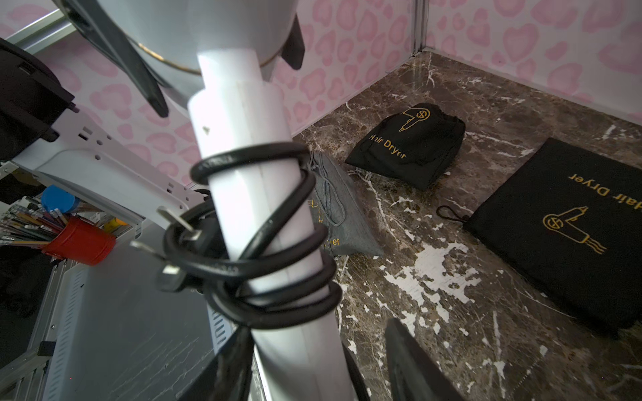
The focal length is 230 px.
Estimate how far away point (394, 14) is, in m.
0.668
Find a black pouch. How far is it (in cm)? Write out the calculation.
Pixel: (409, 149)
Endpoints: (374, 128), (454, 156)
Size in the image = √((454 - 374)² + (156 - 128)²) = 85 px
Actual size ≈ 16.3 cm
Distance from the camera = focal length · actual size / size in the image = 230 · 16.3 / 85 = 44.1 cm
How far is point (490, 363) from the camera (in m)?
0.294
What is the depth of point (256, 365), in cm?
38.1
